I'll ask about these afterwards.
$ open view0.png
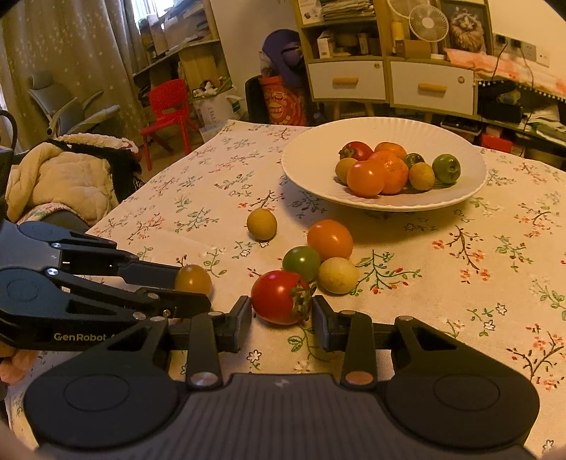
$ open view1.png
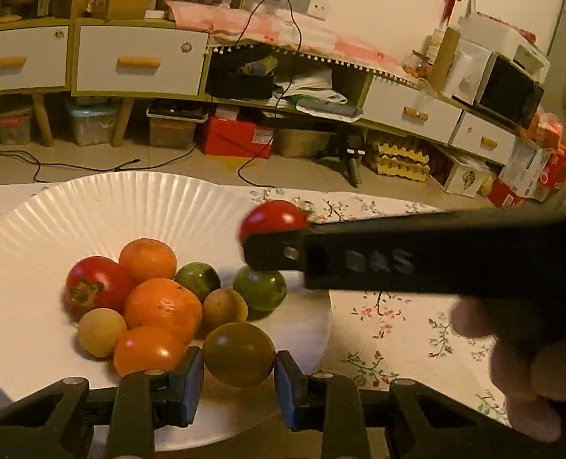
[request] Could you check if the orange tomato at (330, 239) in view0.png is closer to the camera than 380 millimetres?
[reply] Yes
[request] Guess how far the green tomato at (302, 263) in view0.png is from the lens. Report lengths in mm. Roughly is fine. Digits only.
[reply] 178
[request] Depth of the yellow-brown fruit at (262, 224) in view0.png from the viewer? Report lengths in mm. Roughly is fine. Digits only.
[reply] 227
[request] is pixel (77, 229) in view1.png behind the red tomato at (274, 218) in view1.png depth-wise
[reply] Yes
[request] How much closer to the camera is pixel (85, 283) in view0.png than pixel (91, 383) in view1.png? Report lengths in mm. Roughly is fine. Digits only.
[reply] 37
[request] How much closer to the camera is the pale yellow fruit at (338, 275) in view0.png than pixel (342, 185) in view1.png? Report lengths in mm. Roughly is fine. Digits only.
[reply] 1092
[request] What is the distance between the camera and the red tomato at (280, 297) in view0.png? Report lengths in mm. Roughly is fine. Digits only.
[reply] 137
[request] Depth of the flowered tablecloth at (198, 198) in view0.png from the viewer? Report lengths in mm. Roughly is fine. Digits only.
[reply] 321
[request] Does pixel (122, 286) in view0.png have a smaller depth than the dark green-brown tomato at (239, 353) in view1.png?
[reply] No
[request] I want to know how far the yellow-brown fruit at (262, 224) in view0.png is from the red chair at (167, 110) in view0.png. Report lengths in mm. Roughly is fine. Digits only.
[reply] 1709
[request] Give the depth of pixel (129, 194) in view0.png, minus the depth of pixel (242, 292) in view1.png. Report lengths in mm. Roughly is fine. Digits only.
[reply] 327
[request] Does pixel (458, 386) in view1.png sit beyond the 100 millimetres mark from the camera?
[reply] Yes
